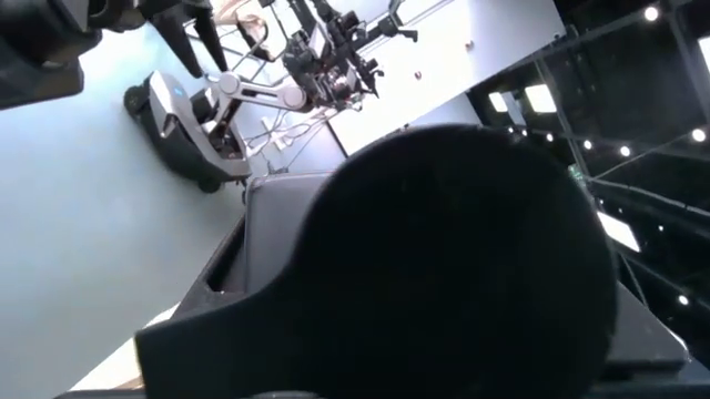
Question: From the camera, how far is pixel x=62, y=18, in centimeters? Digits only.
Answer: 41.2

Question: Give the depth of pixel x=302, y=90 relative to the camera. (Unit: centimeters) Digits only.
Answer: 165.8

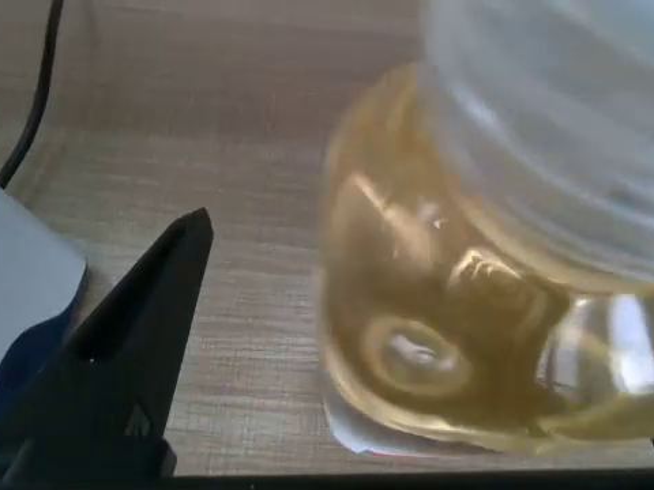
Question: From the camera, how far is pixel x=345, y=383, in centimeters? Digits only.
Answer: 16.4

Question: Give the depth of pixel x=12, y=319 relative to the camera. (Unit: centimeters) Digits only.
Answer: 14.4

